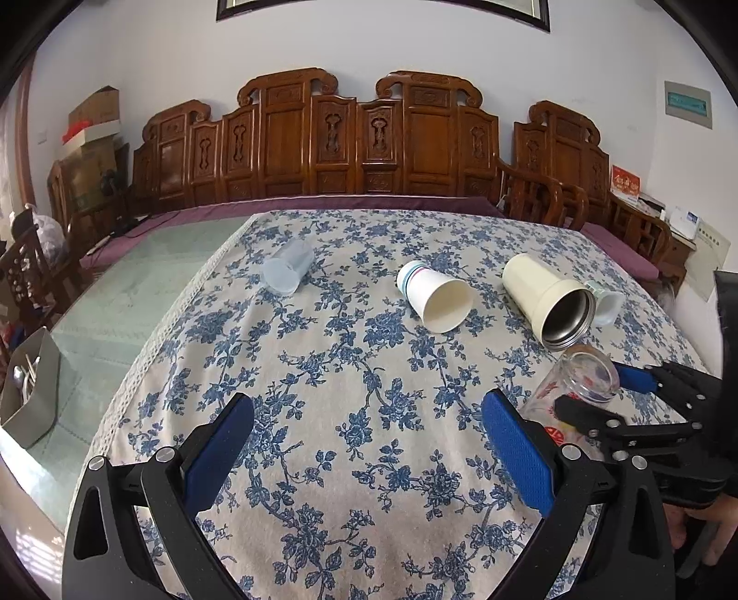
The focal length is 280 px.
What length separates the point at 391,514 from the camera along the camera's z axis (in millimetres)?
173

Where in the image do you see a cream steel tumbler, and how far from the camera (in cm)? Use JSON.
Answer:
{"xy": [546, 299], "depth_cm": 27.9}

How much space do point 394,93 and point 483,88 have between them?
0.467 m

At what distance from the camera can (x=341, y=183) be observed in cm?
124.5

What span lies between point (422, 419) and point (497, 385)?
9.4cm

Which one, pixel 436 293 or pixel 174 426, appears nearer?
pixel 174 426

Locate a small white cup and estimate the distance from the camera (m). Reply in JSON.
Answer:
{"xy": [607, 303], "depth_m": 0.326}

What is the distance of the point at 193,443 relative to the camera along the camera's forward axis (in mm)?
73

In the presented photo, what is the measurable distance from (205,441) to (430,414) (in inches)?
8.28

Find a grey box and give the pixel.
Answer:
[32, 402]

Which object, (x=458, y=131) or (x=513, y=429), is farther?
(x=458, y=131)

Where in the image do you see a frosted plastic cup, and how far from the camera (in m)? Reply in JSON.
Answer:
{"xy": [286, 267], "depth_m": 0.375}

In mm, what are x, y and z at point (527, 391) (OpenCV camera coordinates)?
(170, 83, 262)

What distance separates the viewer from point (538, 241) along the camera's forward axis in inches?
23.49

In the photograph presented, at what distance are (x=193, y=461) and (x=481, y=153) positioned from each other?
1.502 meters

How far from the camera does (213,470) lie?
0.241 ft

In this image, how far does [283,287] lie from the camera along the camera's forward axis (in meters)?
0.387

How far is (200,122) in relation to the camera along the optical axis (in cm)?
108.3

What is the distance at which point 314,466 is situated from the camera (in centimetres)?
20.5

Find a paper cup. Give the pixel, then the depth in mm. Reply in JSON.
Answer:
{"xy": [436, 295], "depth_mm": 306}

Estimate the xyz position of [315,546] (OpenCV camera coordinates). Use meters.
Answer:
(-0.038, 0.168, 0.151)

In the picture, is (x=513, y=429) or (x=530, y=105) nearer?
(x=513, y=429)

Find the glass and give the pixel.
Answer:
(571, 393)
